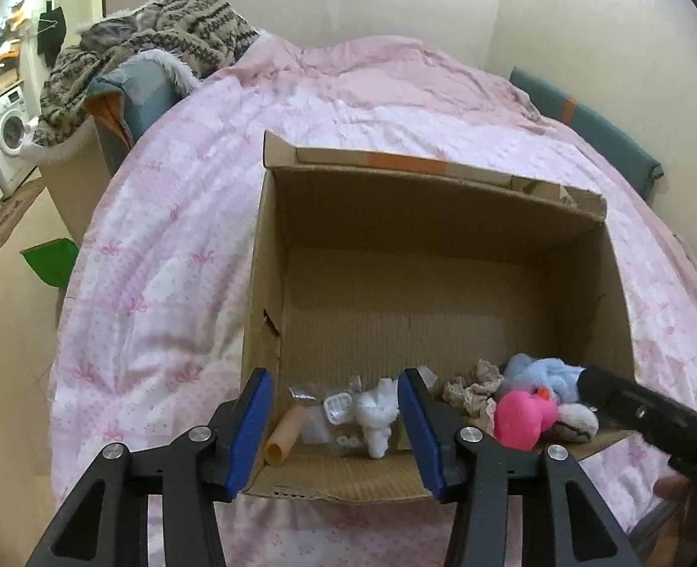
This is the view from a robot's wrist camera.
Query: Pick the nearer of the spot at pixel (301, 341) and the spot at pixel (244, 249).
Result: the spot at pixel (301, 341)
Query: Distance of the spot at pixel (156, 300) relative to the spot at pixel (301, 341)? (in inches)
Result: roughly 6.0 inches
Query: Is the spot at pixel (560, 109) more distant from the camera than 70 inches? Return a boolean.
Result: false
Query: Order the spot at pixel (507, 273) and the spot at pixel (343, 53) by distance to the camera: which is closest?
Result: the spot at pixel (507, 273)
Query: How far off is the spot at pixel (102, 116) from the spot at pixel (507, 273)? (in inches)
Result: roughly 22.1 inches
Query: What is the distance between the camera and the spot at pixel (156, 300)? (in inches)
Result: roughly 10.0 inches
